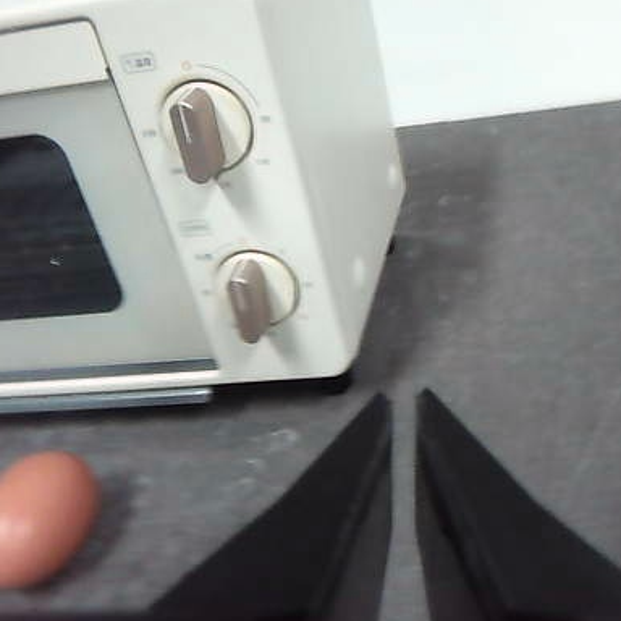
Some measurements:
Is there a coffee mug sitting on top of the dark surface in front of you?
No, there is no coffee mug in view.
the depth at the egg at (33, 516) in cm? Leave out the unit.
28.5
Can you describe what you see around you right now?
A cream-coloured appliance with a dark window in its door and two brown knobs stands on a dark grey surface. A smooth reddish-brown rounded object lies in front of it at the left. Two black gripper fingers reach in from the bottom of the view.
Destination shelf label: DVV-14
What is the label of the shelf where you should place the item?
Shelf DVV-14
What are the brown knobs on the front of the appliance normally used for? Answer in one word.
Adjusting
